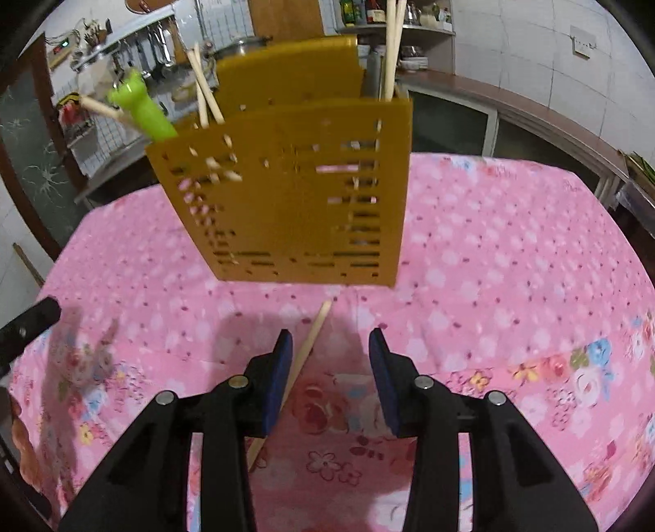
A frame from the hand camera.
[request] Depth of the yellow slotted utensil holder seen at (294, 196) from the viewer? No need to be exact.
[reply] ~5 in
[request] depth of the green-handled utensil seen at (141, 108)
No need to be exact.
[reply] ~4 in
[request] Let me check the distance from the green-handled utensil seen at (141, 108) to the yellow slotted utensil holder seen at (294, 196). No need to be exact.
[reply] ~4 in
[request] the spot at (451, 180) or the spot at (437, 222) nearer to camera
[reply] The spot at (437, 222)
